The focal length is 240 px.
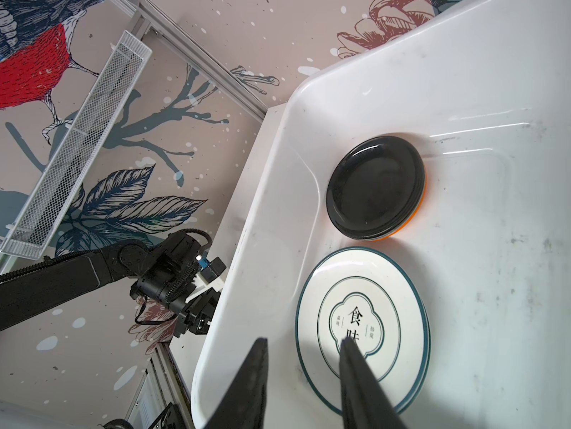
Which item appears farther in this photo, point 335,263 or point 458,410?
point 335,263

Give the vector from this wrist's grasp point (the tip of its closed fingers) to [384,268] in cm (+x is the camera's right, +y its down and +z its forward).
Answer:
(11.7, 1.4, 19.6)

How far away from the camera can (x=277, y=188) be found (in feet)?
1.138

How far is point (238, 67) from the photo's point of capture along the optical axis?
26.29 inches

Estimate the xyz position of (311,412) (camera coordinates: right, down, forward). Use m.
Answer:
(0.035, 0.244, 0.319)

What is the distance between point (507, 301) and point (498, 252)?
45mm

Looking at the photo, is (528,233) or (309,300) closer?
(528,233)

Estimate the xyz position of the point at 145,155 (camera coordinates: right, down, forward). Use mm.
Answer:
(-359, -143, 652)

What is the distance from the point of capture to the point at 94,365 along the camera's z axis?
25.77 inches

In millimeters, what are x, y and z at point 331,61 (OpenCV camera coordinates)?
(100, -306, 505)

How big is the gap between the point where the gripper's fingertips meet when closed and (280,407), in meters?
0.287

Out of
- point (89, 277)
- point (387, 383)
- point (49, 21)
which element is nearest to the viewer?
point (387, 383)

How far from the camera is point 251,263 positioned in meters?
0.326

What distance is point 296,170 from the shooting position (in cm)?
36.5

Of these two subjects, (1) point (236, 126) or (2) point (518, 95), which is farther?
(1) point (236, 126)

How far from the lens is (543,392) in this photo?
0.179 meters

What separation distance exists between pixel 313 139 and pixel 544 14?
0.263 meters

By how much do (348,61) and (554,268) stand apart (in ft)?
0.937

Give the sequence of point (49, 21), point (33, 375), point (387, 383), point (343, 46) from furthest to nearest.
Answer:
point (33, 375) → point (49, 21) → point (343, 46) → point (387, 383)

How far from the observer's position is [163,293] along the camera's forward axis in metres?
0.447

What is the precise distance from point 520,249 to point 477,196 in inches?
2.65

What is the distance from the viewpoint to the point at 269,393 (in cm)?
32.4

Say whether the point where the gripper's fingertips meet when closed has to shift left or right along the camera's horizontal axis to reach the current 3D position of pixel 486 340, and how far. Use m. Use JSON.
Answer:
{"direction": "right", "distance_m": 0.187}

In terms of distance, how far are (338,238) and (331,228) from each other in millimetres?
20

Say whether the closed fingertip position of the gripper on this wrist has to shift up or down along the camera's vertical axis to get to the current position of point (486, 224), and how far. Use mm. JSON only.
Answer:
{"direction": "up", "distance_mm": 39}

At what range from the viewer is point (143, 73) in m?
0.623

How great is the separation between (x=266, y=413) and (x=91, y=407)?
0.644 meters
